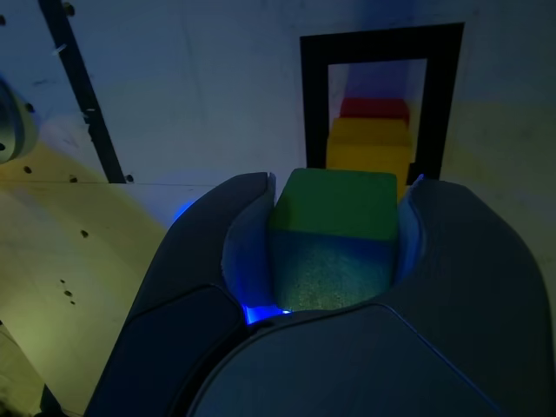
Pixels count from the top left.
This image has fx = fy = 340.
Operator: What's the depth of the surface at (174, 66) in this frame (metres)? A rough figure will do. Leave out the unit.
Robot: 0.25
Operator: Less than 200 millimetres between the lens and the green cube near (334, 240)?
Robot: Yep
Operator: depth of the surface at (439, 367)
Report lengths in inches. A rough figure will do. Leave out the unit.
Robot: 2
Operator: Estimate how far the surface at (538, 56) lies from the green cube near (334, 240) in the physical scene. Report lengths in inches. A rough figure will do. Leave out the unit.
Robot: 8
